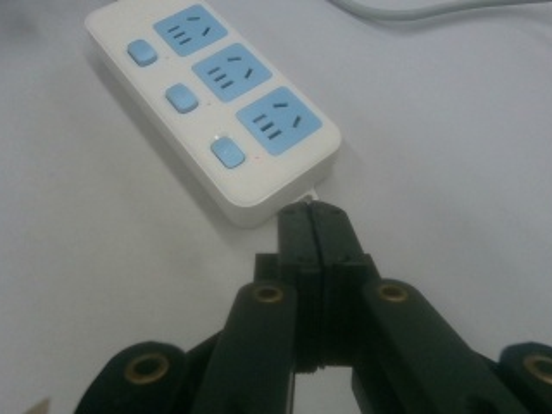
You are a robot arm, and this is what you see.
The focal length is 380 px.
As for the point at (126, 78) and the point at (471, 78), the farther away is the point at (471, 78).
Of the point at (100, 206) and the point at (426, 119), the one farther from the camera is the point at (426, 119).
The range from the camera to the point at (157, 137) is 22.3 centimeters.
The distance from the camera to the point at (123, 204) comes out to 20.4 centimeters.
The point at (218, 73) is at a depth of 20.7 centimeters.
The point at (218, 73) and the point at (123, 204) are 8.9 centimeters apart.
